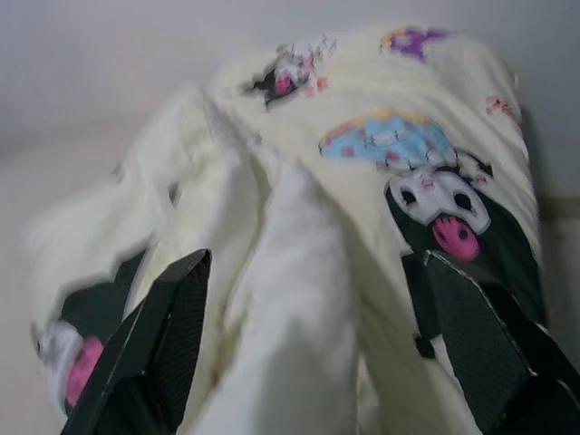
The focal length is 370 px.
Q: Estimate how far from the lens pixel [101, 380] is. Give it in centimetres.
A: Estimated at 6.6 centimetres.
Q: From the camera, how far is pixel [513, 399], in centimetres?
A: Close to 7.0 centimetres.
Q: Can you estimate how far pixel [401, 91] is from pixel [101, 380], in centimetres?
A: Close to 48.6 centimetres.
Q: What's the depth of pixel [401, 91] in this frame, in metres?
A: 0.475 metres or so.
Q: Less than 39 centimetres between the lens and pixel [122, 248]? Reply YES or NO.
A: YES.
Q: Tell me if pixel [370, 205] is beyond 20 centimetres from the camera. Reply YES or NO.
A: YES.
